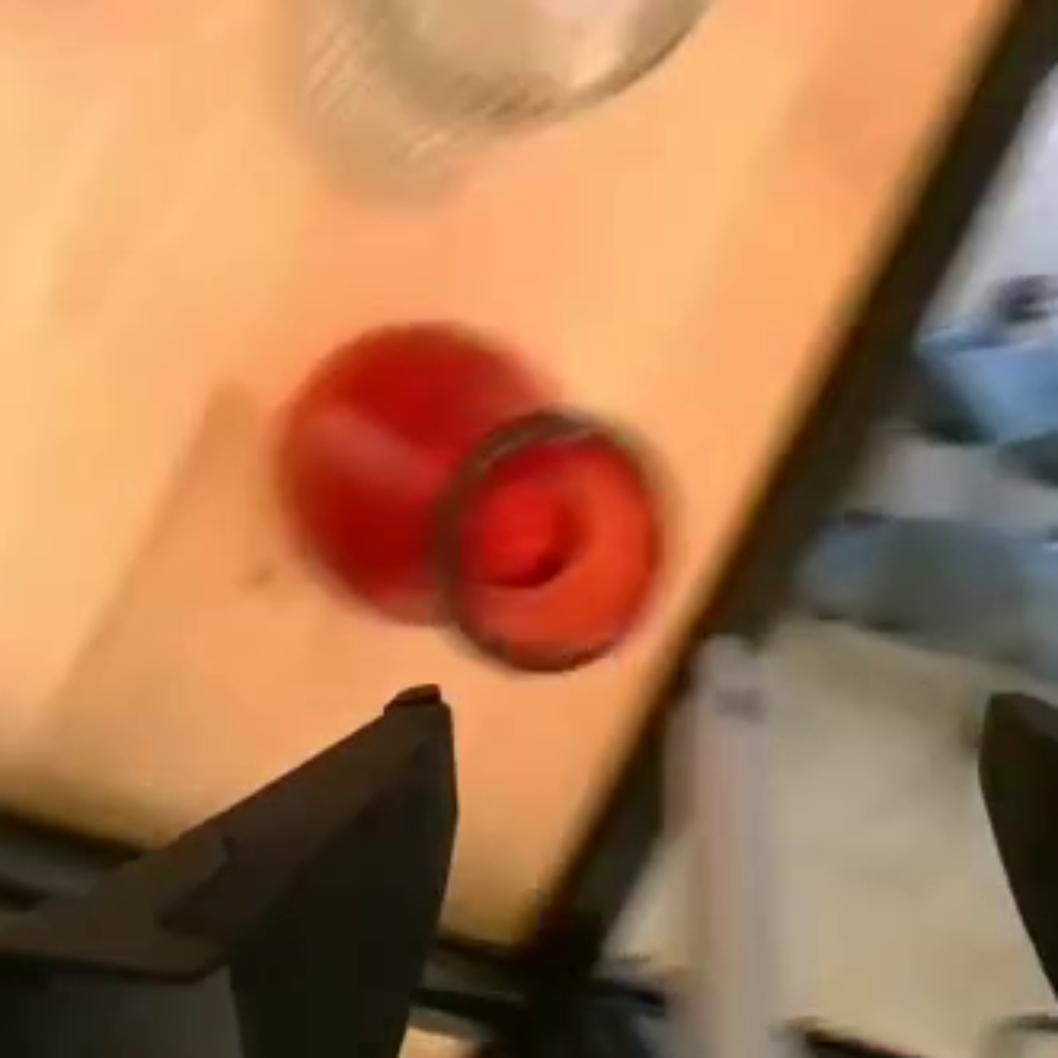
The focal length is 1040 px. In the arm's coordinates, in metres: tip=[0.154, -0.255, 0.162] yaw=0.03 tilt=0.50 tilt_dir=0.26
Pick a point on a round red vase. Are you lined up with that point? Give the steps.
Round red vase: pixel (471, 497)
Spot straight below the gripper: (473, 574)
Error right in the image ≈ 0.000 m
Error up in the image ≈ 0.013 m
Image right, in the arm's axes = (cos(yaw), sin(yaw)) = (cos(0.03), sin(0.03)) = (1.000, 0.030)
Image up, in the arm's axes = (-sin(yaw), cos(yaw)) = (-0.030, 1.000)
Move = error right * image right + error up * image up = 0.000 * (1.000, 0.030) + 0.013 * (-0.030, 1.000) = (0.000, 0.013) m
Target = tip + move = (0.154, -0.255) + (0.000, 0.013) = (0.154, -0.242) m
Length of the move = sqrt(0.000^2 + 0.013^2) = 0.013 m
Lined up (within 0.02 m)? 0.013 < 0.02, so yes
